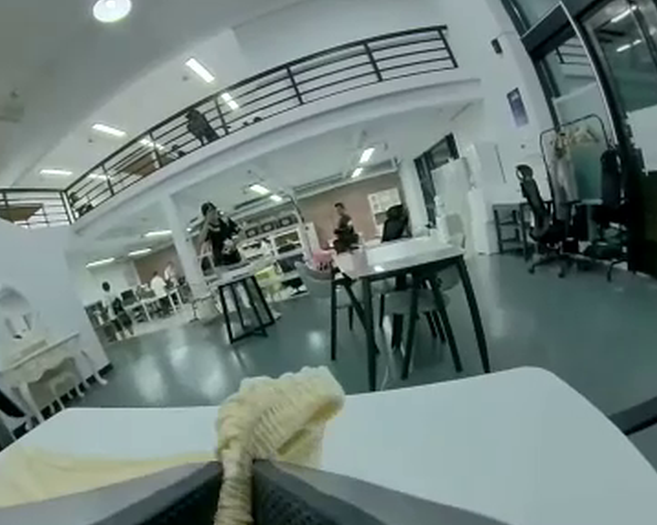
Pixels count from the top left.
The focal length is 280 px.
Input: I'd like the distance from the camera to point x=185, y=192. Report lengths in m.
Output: 4.92 metres.
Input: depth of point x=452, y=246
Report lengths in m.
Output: 1.69 metres.
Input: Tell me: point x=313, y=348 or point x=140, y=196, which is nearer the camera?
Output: Point x=313, y=348.
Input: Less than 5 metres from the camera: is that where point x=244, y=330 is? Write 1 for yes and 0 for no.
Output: 1
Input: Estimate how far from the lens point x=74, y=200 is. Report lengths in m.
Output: 4.45 metres.
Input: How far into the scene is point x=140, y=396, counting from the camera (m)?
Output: 2.03 metres.
